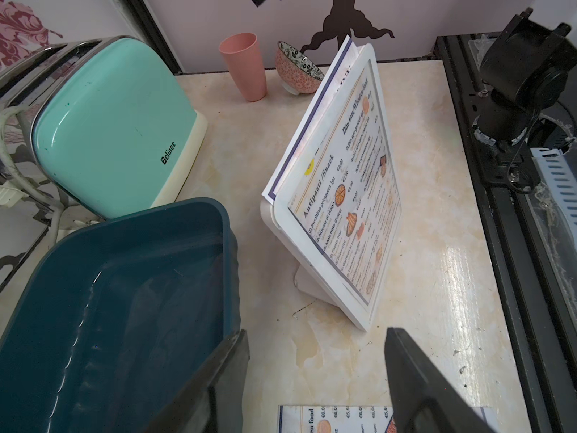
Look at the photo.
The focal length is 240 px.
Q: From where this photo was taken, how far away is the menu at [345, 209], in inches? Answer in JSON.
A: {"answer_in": 7.7}
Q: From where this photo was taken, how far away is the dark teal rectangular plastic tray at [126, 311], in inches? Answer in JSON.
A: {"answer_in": 13.0}
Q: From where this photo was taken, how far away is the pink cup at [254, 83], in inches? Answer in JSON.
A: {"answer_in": 20.5}
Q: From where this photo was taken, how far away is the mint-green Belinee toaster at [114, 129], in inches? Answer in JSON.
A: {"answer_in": 12.6}
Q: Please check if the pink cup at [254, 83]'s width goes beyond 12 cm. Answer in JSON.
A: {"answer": false}
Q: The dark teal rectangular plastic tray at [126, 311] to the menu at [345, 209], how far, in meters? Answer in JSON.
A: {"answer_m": 0.338}
